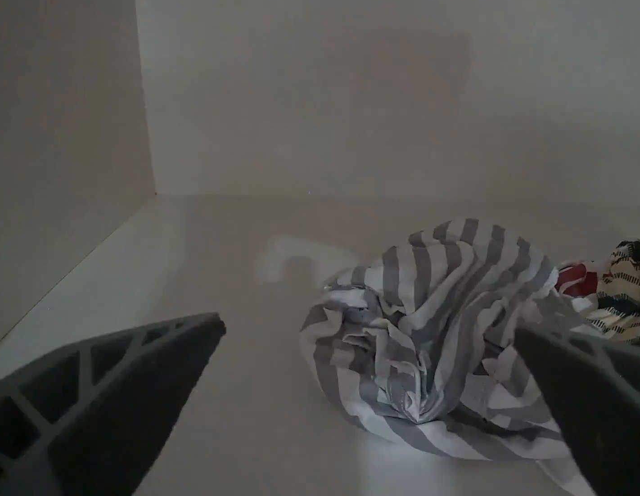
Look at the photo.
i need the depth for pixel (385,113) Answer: 64.3 cm
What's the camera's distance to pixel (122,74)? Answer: 57.8 cm
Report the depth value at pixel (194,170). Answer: 70.1 cm
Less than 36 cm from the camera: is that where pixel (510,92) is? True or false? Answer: false
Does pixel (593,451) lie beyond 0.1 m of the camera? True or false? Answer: false
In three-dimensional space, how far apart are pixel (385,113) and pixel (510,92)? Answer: 19.7 cm
